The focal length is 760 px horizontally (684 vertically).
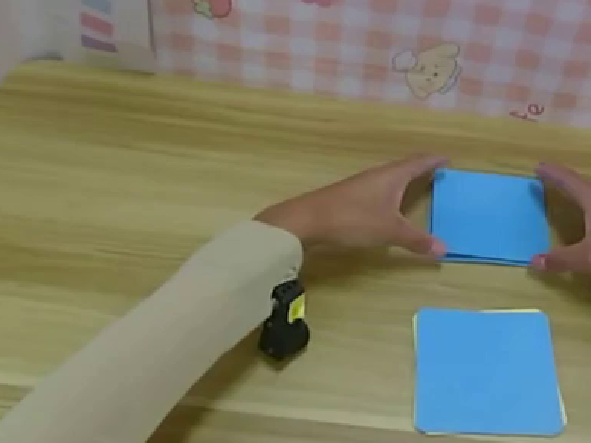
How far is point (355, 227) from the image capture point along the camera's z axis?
0.558m

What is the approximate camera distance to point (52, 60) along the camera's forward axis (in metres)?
0.809

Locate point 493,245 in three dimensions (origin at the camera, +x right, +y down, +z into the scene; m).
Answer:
(0.166, 0.025, 0.644)

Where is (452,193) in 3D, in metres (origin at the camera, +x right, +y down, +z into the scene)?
(0.135, -0.024, 0.664)

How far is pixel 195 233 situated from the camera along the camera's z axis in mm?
650

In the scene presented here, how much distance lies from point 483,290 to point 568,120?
0.235 metres

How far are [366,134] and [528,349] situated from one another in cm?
28.0

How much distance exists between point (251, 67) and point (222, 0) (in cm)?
8.4

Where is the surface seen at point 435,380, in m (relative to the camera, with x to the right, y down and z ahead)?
(0.098, 0.122, 0.551)

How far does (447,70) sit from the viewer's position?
70.9 centimetres

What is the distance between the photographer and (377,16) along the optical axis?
0.669 meters

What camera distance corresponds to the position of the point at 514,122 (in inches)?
28.70

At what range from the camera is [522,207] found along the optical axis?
0.656 metres

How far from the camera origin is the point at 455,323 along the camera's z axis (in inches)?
22.82

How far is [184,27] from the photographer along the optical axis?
2.406ft

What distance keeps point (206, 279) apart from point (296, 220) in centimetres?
8.3
